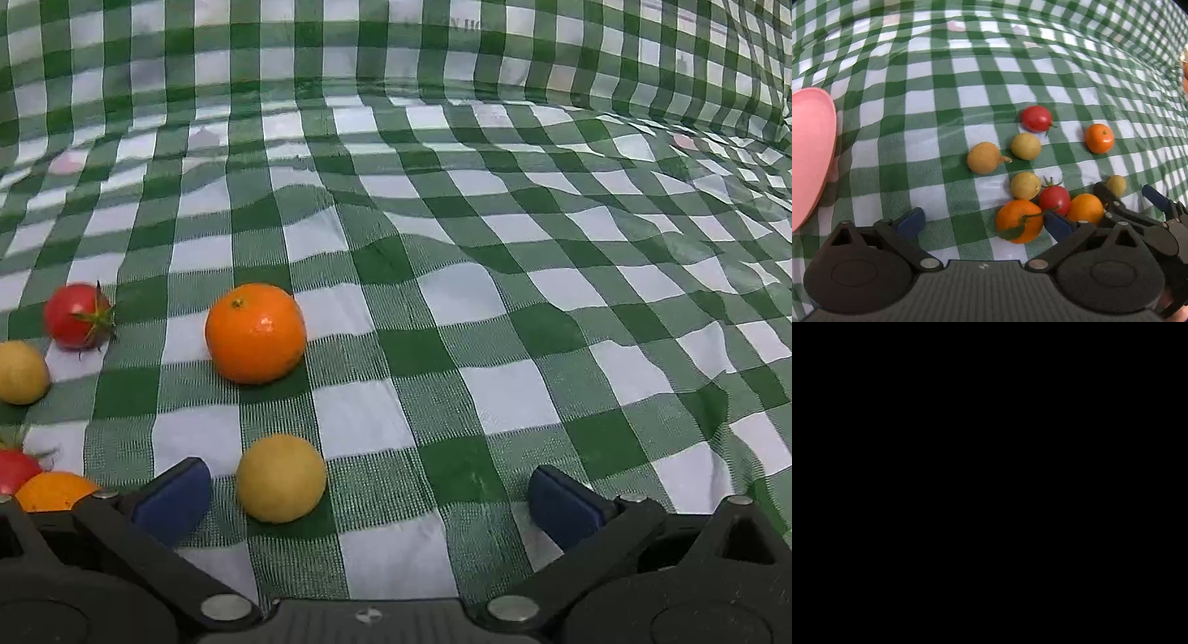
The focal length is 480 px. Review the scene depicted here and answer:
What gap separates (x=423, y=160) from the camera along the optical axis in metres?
0.33

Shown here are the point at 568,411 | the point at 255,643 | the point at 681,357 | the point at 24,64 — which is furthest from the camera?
the point at 24,64

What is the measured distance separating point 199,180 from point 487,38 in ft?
1.08

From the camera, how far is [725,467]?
0.515ft

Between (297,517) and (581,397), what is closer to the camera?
(297,517)

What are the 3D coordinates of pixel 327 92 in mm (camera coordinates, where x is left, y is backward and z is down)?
(63, -430, -222)

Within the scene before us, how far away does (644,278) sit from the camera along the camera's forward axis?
25.1 centimetres

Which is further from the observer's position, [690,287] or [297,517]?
[690,287]

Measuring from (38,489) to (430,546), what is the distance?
0.12m

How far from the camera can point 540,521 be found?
0.413 ft

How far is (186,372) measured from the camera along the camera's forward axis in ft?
0.59

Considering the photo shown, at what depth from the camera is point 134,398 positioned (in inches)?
6.61

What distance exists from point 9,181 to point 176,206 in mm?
202

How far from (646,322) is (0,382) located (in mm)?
294

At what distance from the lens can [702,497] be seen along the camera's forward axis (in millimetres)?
147

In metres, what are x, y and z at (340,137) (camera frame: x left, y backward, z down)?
(0.042, -0.353, -0.141)

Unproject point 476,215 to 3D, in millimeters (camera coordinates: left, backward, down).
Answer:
(-47, -282, -63)

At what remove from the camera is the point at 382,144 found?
1.149 feet

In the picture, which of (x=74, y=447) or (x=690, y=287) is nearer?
(x=74, y=447)

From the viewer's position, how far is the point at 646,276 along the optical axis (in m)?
0.25

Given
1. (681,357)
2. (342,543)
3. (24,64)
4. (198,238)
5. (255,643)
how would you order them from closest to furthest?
(255,643)
(342,543)
(681,357)
(198,238)
(24,64)

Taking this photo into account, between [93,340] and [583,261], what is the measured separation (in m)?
0.25

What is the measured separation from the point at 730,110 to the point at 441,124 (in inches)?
18.62
